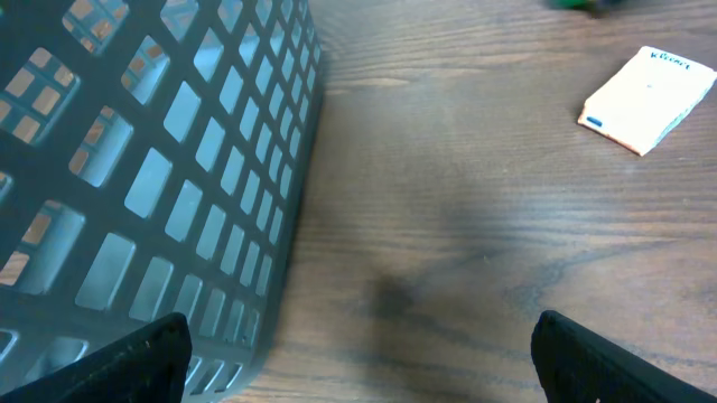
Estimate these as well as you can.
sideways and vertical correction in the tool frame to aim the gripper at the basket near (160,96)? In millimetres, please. It's 75mm to the left and 48mm up.
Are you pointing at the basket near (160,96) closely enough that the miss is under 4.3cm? Nope
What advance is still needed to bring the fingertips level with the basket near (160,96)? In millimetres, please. 70mm or so.
